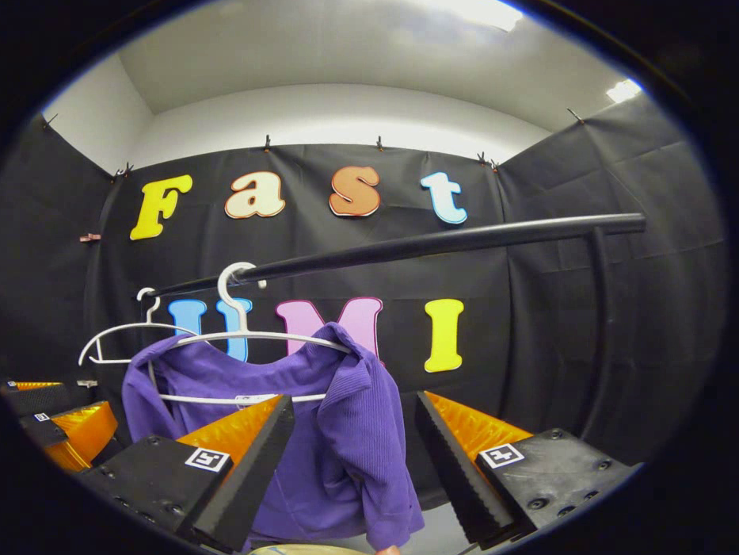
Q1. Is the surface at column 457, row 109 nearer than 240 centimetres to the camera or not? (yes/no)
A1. Yes

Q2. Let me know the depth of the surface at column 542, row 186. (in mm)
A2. 860 millimetres

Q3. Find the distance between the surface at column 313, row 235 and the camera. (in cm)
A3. 84.6 centimetres

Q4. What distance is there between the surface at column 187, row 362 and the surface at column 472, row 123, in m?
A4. 2.049 metres

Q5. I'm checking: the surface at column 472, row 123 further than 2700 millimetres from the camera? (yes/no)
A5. No

